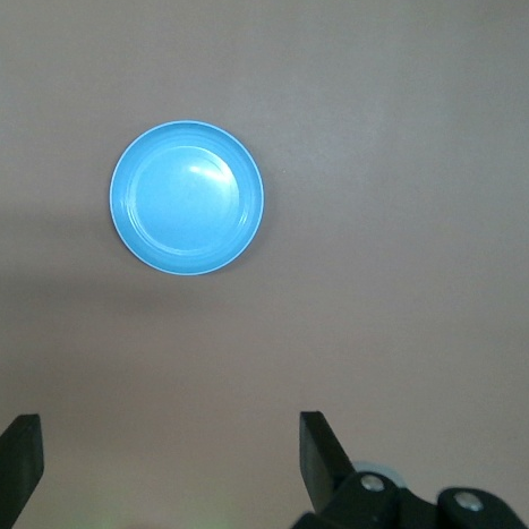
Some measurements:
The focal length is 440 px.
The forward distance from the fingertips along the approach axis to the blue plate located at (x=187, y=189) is 0.430 meters.
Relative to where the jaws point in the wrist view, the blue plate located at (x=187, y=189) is 0.102 meters up.
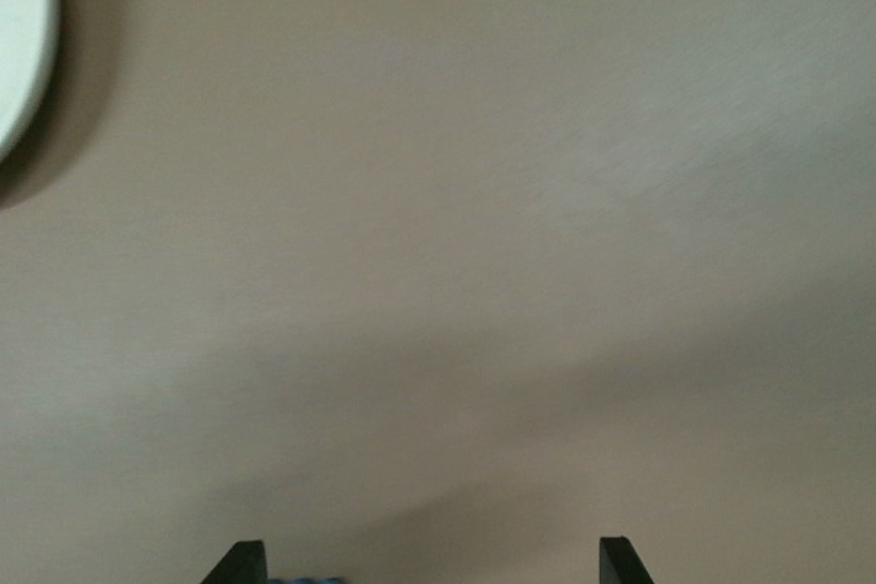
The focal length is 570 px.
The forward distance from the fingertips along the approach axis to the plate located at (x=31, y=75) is 0.086 meters.
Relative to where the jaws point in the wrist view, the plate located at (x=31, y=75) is 0.159 meters up.
